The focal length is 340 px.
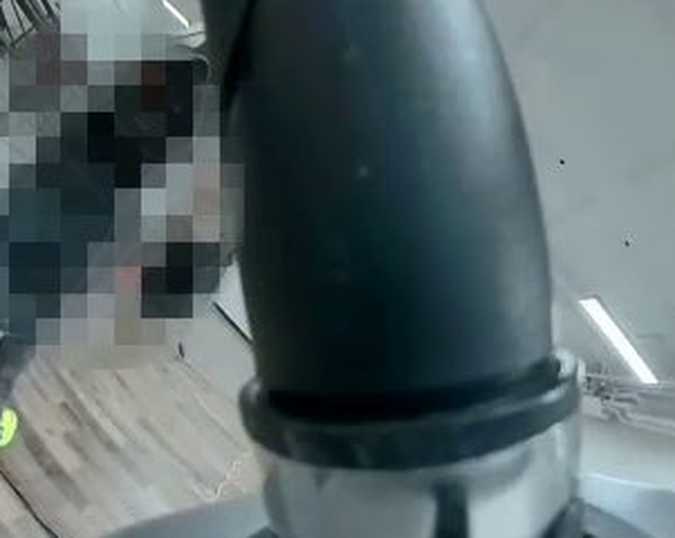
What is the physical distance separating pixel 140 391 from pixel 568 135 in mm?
3690

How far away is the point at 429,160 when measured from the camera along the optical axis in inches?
2.20

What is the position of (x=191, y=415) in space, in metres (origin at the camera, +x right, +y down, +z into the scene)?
(-1.067, 1.008, 2.282)

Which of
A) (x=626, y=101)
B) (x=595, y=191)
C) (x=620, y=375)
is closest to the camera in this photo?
(x=626, y=101)

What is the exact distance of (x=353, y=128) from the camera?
57mm

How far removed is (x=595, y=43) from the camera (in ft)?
5.542

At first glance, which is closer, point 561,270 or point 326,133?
point 326,133

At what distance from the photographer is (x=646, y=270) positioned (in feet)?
7.569

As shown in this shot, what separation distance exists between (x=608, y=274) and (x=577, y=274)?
0.398 meters

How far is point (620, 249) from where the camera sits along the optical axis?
247.5 cm

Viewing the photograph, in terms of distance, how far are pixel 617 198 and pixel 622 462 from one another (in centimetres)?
294.5

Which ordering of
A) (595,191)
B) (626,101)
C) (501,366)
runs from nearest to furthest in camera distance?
(501,366), (626,101), (595,191)

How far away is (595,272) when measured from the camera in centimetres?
287.7

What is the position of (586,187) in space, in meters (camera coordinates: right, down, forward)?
(2.162, -0.788, 2.447)

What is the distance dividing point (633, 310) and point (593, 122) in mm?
2098

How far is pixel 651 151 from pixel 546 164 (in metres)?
0.985

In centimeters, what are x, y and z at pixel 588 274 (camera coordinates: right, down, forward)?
(267.1, 2.2, 298.0)

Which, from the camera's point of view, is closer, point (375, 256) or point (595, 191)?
point (375, 256)

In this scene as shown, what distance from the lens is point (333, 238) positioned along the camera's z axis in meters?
0.059

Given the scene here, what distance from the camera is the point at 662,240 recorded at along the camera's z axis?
203.8 cm

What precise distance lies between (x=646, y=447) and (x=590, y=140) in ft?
11.148

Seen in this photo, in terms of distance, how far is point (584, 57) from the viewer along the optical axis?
181.5 centimetres

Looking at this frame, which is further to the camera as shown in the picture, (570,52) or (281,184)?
(570,52)
